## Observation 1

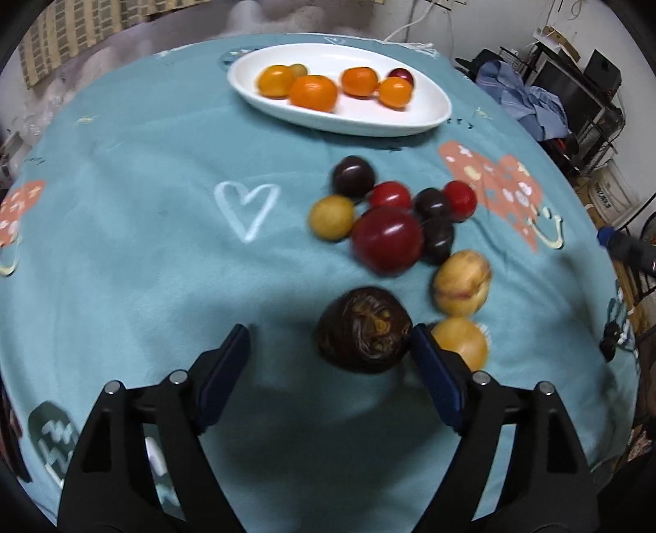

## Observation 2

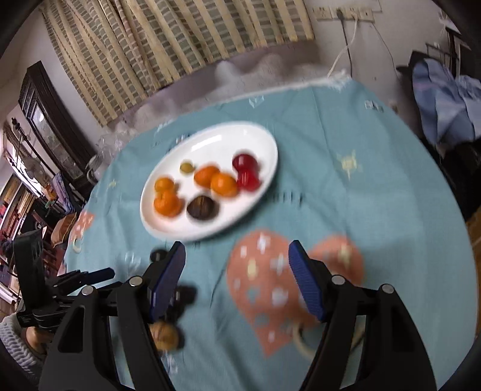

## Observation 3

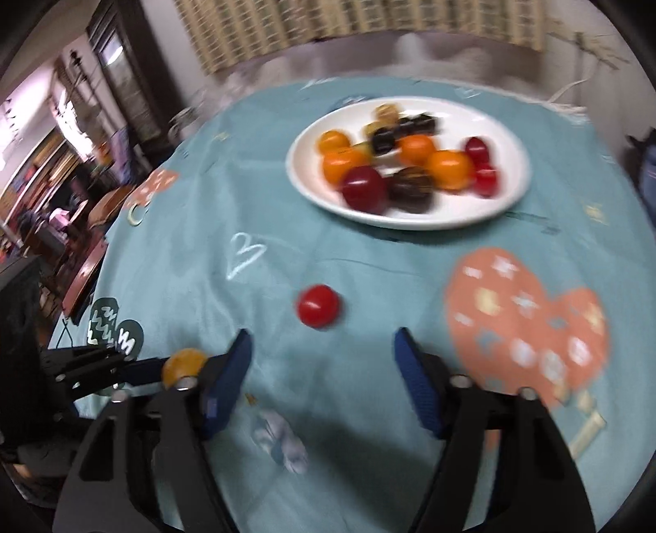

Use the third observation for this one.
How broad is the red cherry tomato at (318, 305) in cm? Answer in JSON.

{"estimate_cm": 3.1}

